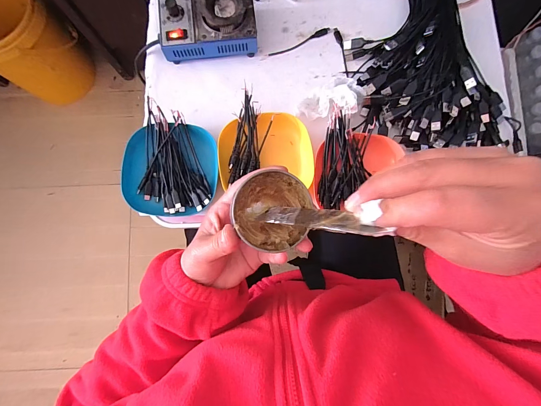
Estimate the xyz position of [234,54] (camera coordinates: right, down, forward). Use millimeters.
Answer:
(-60, -249, 478)

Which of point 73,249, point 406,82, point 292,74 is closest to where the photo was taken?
point 406,82

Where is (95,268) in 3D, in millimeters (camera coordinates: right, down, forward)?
(-584, 221, 926)

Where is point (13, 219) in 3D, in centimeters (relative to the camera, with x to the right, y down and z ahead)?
(-88.8, 5.9, 96.5)

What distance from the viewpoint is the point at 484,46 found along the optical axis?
483 millimetres

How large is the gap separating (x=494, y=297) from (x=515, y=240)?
76 millimetres

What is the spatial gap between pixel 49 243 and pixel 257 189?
103.6 cm

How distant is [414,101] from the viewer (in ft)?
1.35

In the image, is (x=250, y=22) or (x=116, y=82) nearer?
(x=250, y=22)

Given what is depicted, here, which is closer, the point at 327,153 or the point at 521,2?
the point at 327,153

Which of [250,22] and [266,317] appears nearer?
[266,317]

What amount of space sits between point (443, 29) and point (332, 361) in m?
0.48

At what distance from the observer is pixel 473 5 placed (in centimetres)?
49.5

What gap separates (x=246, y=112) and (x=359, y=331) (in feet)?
1.08

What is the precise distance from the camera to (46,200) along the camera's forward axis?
37.84 inches

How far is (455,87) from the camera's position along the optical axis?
0.41m

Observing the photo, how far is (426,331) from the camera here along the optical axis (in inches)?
9.55

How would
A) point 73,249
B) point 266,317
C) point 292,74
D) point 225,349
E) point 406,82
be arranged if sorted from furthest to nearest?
point 73,249, point 292,74, point 406,82, point 266,317, point 225,349

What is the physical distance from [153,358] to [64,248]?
34.78 inches

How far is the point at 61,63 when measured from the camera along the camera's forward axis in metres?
0.92

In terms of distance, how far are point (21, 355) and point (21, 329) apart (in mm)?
77

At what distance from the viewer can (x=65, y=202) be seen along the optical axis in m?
0.96

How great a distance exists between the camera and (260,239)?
223 millimetres
